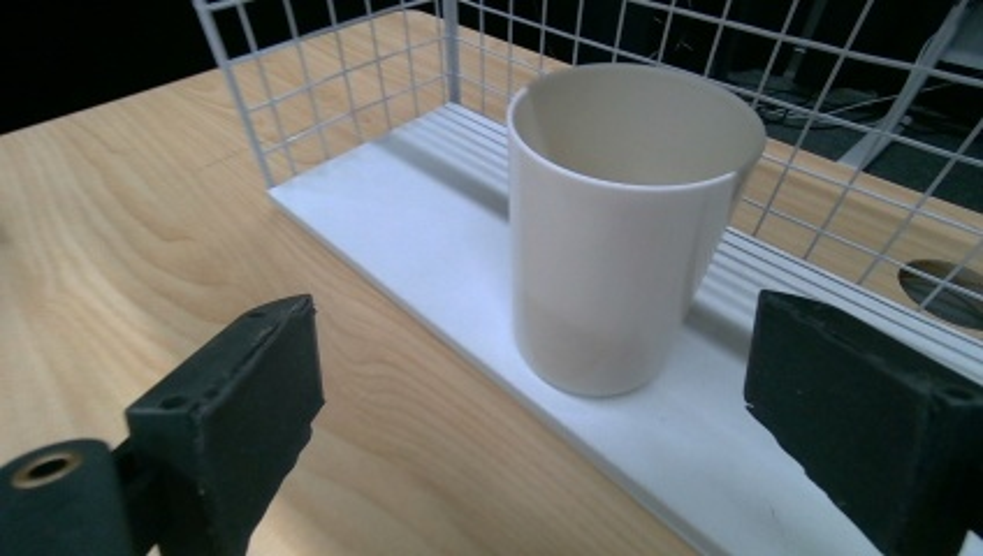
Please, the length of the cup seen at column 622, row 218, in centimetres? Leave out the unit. 11.6
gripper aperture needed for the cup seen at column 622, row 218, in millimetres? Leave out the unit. 60
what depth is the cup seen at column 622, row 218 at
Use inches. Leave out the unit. 5.1
